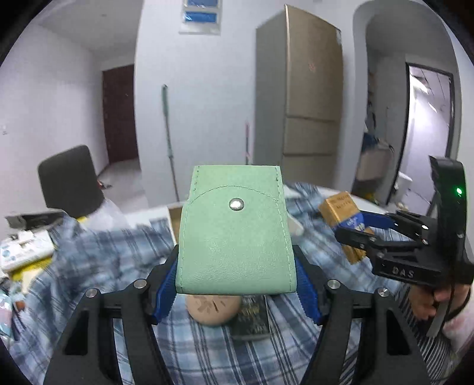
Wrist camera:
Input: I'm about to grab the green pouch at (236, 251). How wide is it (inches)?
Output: ~2.7 in.
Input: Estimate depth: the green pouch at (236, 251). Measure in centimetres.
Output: ~10.2 cm.
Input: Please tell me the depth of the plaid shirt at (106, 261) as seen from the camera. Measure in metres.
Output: ~0.247 m.
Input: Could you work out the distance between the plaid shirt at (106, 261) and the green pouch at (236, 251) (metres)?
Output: ~0.283 m.
